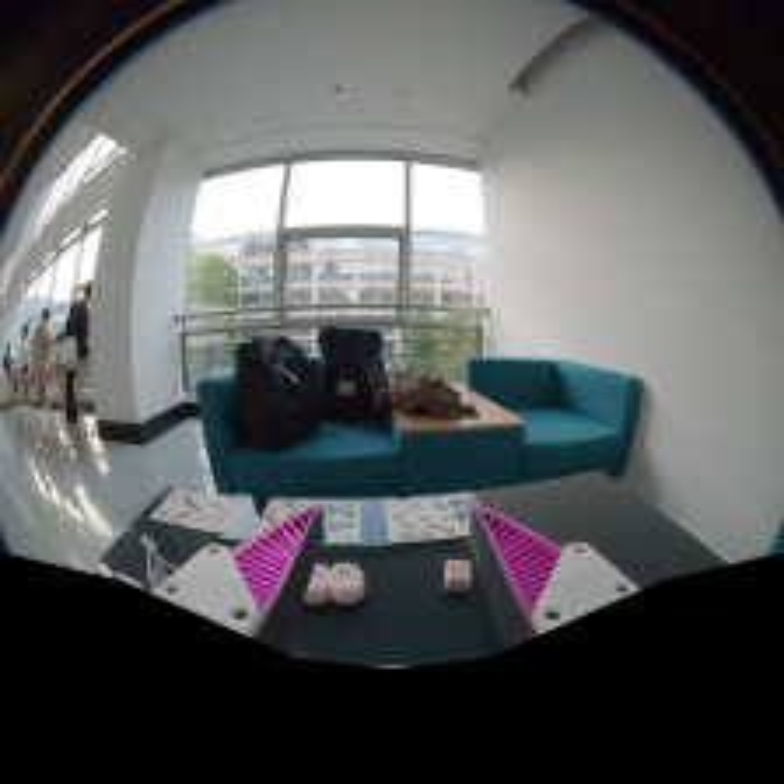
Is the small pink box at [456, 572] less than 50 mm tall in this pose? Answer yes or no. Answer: yes
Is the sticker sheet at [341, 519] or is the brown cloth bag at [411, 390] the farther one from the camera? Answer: the brown cloth bag
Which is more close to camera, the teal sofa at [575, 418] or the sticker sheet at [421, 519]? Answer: the sticker sheet
